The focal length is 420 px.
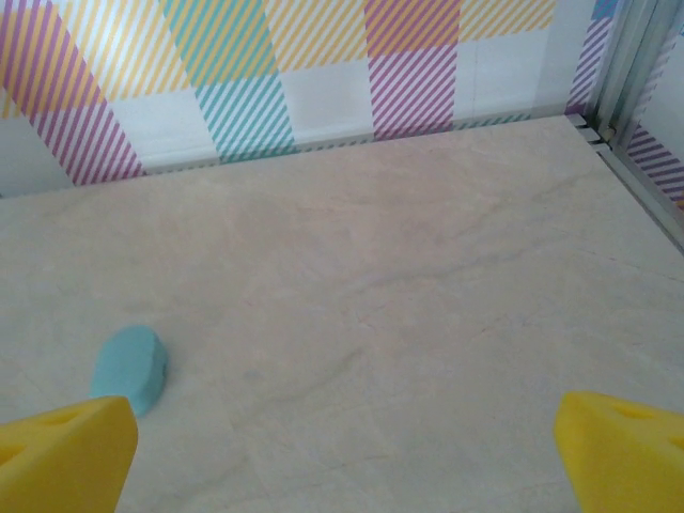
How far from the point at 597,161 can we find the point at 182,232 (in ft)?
1.272

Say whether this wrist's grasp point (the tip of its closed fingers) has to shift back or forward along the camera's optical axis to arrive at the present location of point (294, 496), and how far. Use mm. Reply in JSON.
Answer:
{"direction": "forward", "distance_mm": 135}

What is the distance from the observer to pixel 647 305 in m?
0.279

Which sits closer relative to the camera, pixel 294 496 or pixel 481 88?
pixel 294 496

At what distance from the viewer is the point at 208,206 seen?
408mm

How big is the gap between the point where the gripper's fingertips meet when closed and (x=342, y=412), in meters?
0.174

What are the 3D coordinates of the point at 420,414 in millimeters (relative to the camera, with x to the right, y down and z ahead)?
(50, 93, 250)

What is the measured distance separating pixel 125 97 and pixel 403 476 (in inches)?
16.42

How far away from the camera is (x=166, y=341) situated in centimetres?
30.8

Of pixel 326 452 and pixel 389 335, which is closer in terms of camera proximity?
pixel 326 452

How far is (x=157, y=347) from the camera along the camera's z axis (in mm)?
279

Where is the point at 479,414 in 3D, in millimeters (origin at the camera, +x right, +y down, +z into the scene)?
(84, 92, 245)

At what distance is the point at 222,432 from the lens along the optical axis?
25.7 cm

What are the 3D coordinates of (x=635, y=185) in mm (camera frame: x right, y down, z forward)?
(272, -66, 379)

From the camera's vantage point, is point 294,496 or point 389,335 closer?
point 294,496

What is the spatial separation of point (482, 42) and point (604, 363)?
1.029 ft

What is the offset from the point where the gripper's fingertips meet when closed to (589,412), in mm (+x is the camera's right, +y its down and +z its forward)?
(48, -5, -11)

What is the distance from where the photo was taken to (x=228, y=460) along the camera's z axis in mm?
246

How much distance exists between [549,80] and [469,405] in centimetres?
36.4

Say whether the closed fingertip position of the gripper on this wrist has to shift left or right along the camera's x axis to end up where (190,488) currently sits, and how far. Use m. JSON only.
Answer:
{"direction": "left", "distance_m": 0.085}

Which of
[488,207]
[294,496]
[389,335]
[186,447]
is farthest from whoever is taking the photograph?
[488,207]

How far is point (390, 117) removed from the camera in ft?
1.488

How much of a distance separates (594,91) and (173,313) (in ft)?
1.564

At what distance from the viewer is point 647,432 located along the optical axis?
0.070 m

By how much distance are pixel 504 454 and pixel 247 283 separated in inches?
8.45

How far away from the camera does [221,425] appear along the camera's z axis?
0.852 feet

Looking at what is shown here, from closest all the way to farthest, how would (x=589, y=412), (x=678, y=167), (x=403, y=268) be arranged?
(x=589, y=412) < (x=403, y=268) < (x=678, y=167)
